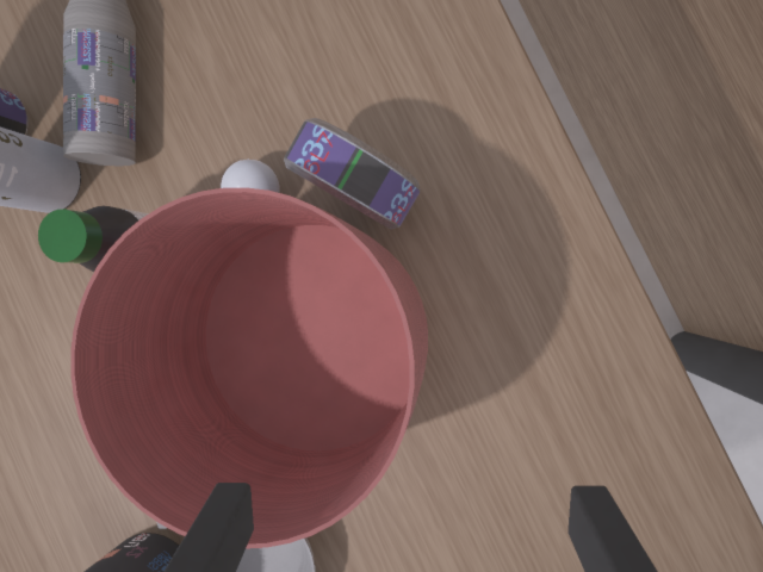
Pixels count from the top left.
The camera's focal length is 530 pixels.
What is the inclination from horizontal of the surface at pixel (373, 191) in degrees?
37
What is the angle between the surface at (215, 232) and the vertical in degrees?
2
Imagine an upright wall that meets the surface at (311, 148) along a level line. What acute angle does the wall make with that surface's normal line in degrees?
26
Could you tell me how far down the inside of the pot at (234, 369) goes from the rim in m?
0.129
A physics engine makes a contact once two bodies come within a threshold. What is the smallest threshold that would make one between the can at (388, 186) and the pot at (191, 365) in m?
0.010
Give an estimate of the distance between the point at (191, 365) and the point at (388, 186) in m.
0.194
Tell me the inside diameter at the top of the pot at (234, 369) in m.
0.174
